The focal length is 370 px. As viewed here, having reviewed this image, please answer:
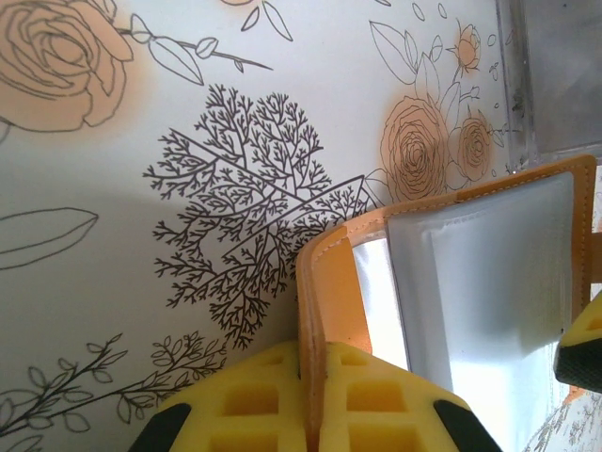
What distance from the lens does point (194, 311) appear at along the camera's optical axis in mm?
78

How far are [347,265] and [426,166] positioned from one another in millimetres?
53

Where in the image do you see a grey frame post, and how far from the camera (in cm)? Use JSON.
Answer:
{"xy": [555, 76], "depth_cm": 16.0}

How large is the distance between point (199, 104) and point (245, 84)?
0.041 feet

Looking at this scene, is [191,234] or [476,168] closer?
[191,234]

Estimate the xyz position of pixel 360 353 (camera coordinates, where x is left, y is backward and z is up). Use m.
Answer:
(-0.013, -0.082, -0.029)

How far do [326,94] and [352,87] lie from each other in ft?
0.035

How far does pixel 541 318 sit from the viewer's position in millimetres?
133

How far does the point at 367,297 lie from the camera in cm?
10.8

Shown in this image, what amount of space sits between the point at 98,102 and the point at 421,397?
0.078 meters

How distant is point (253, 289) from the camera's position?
0.087 m

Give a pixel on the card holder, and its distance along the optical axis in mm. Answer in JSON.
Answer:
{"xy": [329, 283], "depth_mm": 97}

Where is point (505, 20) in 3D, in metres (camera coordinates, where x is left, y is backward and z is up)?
(-0.089, -0.161, 0.091)

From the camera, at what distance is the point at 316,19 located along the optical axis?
95 millimetres

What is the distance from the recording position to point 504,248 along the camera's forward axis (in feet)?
0.382

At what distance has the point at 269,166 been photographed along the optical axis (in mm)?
89

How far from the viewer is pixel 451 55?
13.7cm

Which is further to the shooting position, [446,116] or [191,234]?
[446,116]

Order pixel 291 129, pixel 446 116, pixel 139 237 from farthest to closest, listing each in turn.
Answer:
pixel 446 116 → pixel 291 129 → pixel 139 237
